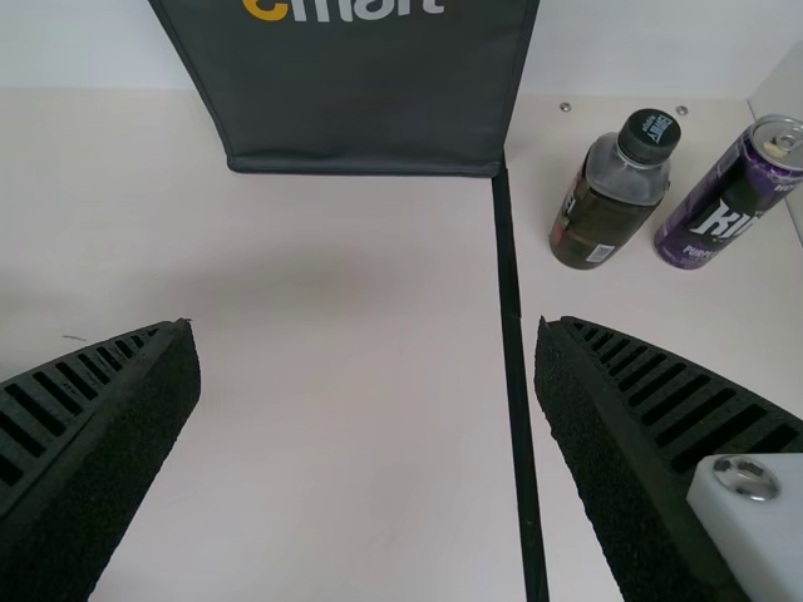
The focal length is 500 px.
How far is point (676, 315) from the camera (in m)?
0.475
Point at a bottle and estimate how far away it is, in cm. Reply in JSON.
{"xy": [620, 184], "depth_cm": 38.2}
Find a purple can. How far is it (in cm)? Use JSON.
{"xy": [759, 169], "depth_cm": 36.8}
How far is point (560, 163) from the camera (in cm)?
55.2
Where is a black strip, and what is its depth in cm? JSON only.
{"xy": [515, 400], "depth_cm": 43.8}
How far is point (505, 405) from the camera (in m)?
0.437
